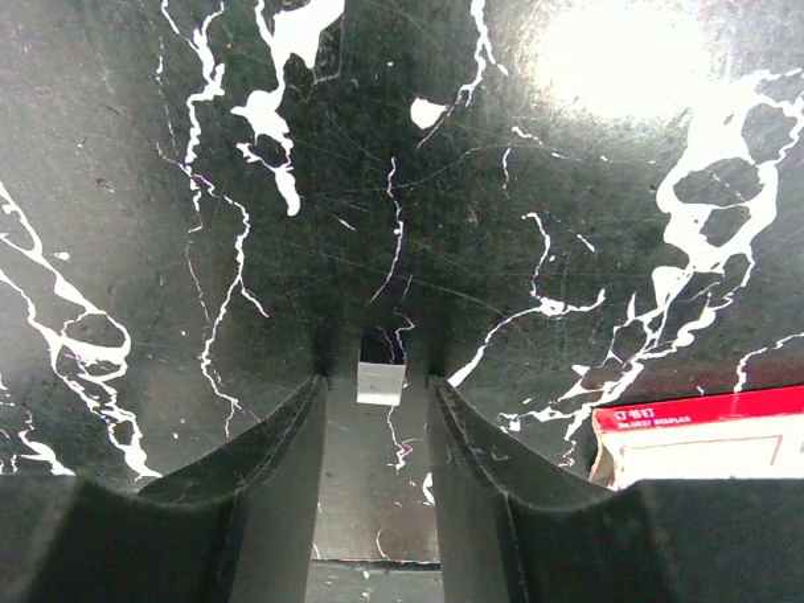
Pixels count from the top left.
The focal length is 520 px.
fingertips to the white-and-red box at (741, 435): 0.102 m.
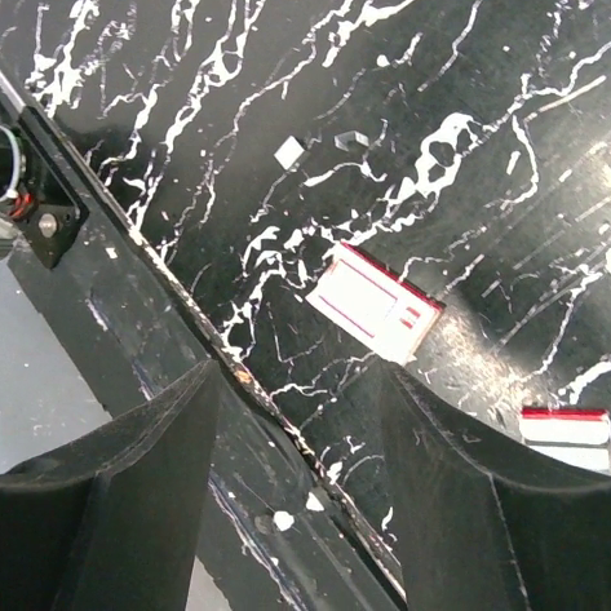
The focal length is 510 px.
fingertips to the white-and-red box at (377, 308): 0.135 m.
